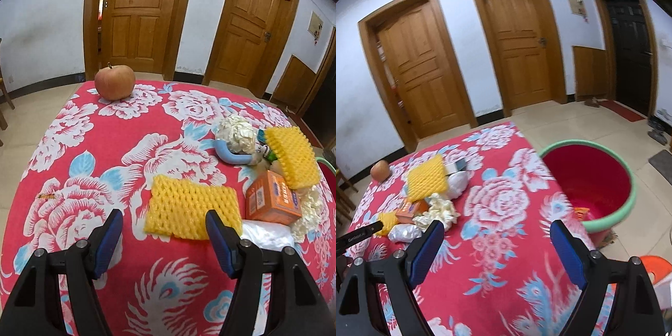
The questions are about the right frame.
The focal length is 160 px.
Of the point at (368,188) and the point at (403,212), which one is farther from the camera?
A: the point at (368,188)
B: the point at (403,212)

A

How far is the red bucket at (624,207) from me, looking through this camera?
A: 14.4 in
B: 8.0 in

B

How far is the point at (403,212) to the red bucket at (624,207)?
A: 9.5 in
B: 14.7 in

B

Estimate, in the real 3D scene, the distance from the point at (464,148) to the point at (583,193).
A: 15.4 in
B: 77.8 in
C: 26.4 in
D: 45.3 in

A

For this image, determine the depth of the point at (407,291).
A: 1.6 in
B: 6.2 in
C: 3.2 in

A

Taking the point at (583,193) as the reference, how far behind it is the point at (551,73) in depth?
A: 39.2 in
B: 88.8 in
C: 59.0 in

C

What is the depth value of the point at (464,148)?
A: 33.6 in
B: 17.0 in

B

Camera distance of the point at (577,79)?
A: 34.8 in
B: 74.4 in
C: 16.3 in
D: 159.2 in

B

